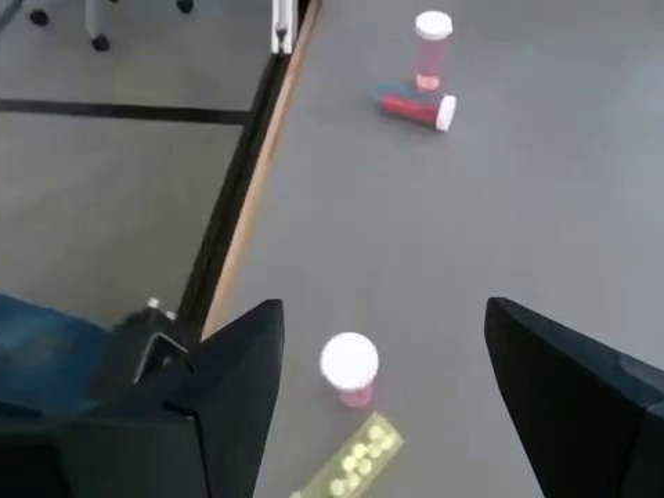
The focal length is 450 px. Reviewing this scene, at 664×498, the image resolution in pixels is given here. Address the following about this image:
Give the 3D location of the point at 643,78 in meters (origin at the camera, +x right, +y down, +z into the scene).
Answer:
(0.260, -0.142, 0.358)

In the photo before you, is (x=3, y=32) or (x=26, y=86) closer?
(x=26, y=86)

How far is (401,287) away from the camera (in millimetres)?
287

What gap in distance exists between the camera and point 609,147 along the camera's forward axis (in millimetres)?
327

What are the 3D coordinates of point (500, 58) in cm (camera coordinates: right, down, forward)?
(14.8, -16.7, 38.5)

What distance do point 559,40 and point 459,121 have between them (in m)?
0.14

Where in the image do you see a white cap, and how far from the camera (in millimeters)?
(349, 367), 203 millimeters

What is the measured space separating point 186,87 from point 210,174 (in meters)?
0.42

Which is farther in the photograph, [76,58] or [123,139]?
[76,58]

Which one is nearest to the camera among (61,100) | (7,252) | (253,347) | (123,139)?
(253,347)

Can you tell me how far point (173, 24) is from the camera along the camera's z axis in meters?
1.81

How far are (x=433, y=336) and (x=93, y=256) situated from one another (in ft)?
4.18

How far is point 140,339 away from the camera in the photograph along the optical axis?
22.8cm

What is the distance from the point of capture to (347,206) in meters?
0.32

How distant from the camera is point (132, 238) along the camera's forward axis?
1.32 meters

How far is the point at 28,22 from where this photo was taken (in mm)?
1918

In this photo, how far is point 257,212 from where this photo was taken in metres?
0.33

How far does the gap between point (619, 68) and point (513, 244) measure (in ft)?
0.68

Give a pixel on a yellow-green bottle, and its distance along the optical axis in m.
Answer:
(349, 465), 0.231 m
